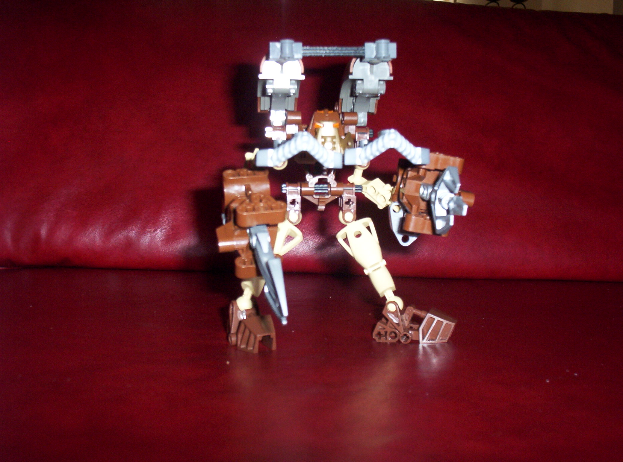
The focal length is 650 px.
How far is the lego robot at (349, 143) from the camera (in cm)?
34.0
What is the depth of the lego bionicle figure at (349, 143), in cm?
34.0
